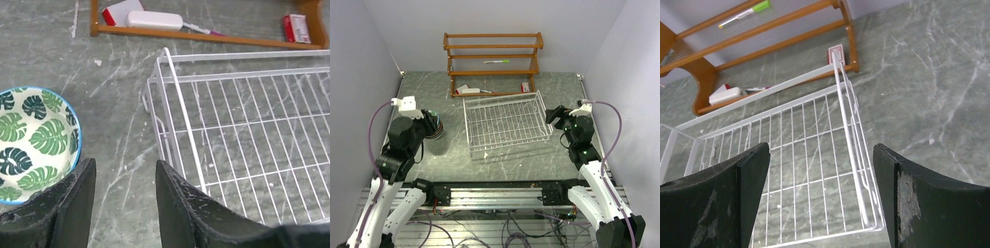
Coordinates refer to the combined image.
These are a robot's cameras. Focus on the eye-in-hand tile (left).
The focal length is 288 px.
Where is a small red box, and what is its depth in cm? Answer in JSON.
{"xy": [295, 28], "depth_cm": 59.9}
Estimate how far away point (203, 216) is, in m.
0.080
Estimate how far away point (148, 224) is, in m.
0.421
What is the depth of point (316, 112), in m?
0.562
